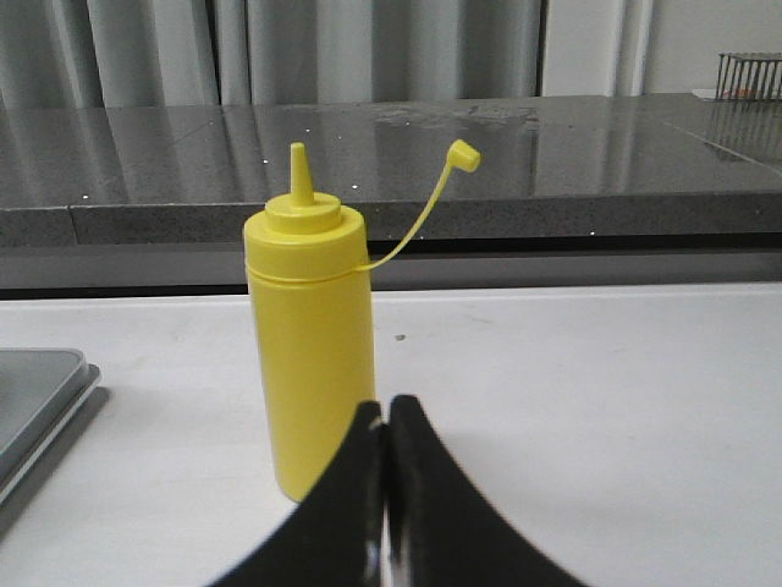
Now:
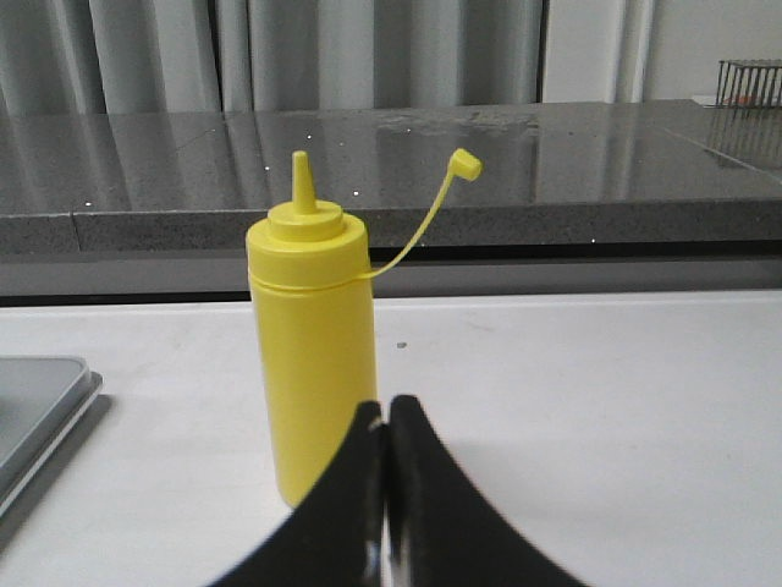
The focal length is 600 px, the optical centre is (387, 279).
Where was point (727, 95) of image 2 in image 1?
[727, 89]
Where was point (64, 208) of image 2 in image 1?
[61, 201]
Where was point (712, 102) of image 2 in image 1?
[712, 95]
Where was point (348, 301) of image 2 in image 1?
[346, 293]
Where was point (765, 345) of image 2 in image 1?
[764, 337]
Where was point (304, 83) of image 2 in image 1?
[303, 77]
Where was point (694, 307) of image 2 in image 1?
[693, 300]
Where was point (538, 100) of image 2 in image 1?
[537, 94]
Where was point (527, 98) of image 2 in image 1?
[526, 92]
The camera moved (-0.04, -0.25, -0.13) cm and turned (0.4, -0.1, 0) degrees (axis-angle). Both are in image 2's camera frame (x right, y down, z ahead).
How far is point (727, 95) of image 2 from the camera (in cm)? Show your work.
Match in image 1: (727, 89)
Lens distortion: small
With the camera's turn undone = (727, 89) rotated by (-0.4, 0.1, 0) degrees = (728, 93)
Shift in y = 93 - 95 = -2 px, too small to triangulate
Depth ≈ 107.7 cm
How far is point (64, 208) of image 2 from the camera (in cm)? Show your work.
Match in image 1: (61, 201)
Lens distortion: small
With the camera's turn undone = (61, 201) rotated by (-0.4, 0.1, 0) degrees = (63, 205)
Shift in y = 205 - 208 = -3 px, too small to triangulate
Depth ≈ 59.2 cm
